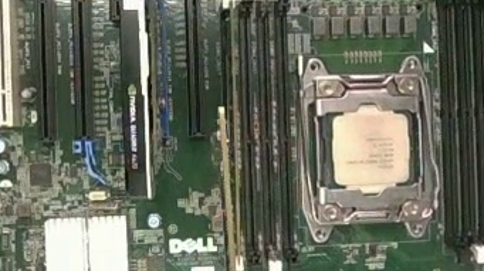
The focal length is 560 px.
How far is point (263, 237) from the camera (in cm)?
31.3
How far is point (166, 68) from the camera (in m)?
0.312
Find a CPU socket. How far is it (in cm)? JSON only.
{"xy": [368, 162], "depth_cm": 31.1}
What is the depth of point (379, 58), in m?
0.319
